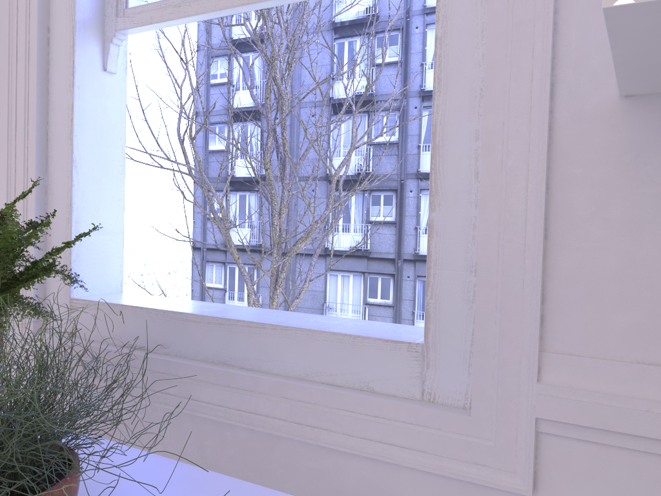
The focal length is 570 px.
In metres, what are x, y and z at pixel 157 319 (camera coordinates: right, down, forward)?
(-0.43, 0.18, 1.42)

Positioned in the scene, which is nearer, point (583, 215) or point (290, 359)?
point (583, 215)

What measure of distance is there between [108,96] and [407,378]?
1187 mm

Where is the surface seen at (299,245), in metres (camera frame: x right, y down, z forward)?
(-0.17, -0.01, 3.20)

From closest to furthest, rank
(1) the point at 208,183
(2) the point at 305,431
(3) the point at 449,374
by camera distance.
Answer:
1. (3) the point at 449,374
2. (2) the point at 305,431
3. (1) the point at 208,183

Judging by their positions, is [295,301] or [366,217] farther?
[366,217]

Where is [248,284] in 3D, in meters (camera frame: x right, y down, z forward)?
(-0.45, 0.20, 3.12)

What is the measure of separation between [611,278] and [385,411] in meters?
0.46

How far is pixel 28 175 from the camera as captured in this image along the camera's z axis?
1601mm

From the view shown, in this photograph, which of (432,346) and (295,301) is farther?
(295,301)

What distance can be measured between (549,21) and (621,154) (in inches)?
9.5

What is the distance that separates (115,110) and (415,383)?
3.90 feet

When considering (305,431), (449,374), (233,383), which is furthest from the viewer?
(233,383)

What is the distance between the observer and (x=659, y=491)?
0.86 m

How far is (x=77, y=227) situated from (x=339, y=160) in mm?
3478

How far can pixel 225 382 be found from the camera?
4.16 ft

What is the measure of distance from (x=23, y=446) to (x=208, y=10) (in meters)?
1.15

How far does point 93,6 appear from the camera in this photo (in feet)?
5.25

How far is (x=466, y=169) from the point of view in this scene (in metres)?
1.04

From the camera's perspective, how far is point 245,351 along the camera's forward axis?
1286 millimetres

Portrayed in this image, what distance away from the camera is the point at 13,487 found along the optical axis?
56 centimetres

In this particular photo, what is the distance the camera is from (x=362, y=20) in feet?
15.7

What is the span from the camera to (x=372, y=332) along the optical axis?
1184 millimetres
